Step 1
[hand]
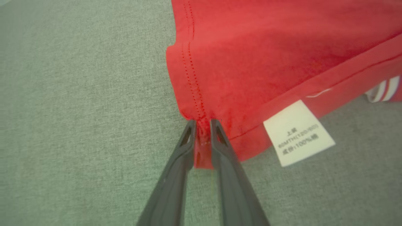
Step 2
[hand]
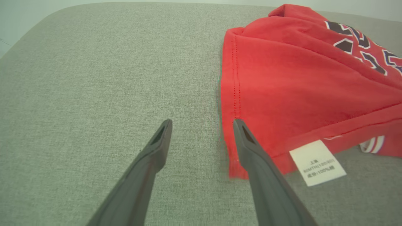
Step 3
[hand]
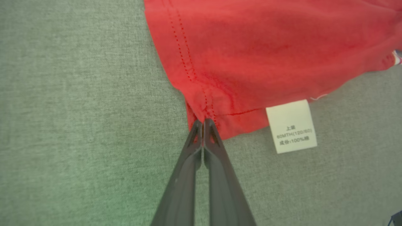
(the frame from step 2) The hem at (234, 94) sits 16.1 centimeters from the camera.
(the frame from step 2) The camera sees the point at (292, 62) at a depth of 16.5 centimeters.
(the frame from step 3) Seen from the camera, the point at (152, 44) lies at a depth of 10.7 centimeters.
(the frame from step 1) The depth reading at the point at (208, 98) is 11.7 centimeters.
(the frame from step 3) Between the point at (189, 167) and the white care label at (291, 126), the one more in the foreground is the point at (189, 167).
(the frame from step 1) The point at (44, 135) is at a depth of 12.6 centimeters.
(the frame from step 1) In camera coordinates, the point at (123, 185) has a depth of 11.1 centimeters.
